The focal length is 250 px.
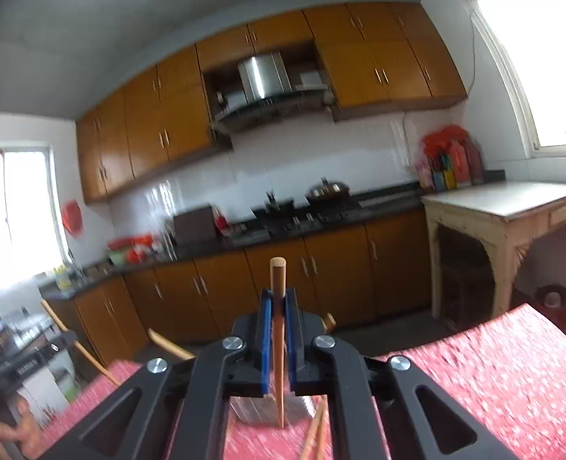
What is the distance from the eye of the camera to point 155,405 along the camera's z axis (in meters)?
0.048

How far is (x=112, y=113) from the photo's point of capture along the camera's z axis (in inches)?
66.22

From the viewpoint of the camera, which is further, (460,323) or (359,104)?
(359,104)

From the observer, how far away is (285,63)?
172.6 cm

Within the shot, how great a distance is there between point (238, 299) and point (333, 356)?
1.589 m

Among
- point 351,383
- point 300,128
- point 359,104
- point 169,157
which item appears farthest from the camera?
point 300,128

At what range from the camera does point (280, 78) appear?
153.5 centimetres

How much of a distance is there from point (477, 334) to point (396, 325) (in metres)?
1.140

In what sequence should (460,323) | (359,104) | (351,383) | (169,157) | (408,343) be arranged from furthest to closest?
(169,157) > (359,104) > (408,343) > (460,323) > (351,383)

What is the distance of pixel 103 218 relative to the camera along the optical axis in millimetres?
2153

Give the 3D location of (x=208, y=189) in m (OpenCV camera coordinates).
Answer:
(-0.651, -0.359, 2.067)

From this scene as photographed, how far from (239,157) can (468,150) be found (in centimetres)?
186.2

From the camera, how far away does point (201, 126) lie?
160.4 cm

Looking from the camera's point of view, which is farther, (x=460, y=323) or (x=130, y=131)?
(x=130, y=131)

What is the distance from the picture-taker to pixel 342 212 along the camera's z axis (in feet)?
5.442

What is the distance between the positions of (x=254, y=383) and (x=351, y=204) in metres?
1.875

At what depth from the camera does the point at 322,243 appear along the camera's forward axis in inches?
56.39

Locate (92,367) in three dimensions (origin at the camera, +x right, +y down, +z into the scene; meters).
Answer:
(-1.481, 1.059, 1.230)

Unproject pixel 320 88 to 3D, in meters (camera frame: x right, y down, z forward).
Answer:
(0.250, -0.919, 1.386)

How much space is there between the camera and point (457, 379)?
0.970 feet

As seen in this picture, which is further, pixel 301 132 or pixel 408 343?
pixel 301 132

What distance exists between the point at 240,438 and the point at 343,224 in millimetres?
1239

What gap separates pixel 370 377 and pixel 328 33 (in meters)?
2.009
